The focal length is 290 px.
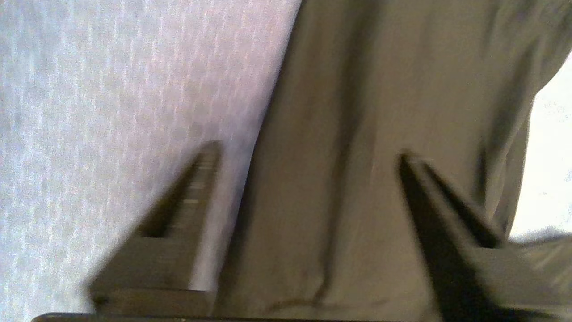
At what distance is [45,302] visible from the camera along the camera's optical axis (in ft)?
0.351

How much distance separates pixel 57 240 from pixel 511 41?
264 millimetres

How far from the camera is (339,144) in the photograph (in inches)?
5.61

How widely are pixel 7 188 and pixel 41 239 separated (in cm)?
2.1

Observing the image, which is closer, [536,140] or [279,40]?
[279,40]

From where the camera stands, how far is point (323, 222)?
0.473 feet

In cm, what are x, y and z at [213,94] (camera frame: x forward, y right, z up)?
(12.1, -3.0, 3.0)

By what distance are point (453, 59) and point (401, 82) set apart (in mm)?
42

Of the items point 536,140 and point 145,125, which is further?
point 536,140

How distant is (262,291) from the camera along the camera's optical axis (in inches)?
5.38

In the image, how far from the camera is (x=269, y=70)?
0.128 metres

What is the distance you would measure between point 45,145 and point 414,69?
169 mm

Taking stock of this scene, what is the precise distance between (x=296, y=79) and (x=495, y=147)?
0.146m

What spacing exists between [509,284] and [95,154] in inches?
5.27

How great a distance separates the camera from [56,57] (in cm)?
9.8

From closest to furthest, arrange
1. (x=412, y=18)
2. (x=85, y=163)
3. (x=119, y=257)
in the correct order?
(x=119, y=257)
(x=85, y=163)
(x=412, y=18)

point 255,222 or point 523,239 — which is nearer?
point 255,222

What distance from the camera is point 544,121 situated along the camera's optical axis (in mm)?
208

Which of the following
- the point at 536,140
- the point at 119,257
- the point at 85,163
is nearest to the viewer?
the point at 119,257

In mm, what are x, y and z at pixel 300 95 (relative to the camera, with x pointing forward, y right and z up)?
(132, 7, 32)

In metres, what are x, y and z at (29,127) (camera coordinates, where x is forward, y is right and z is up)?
(0.098, -0.088, 0.013)

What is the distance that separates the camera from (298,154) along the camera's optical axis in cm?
13.6

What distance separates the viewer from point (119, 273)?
6.7 cm
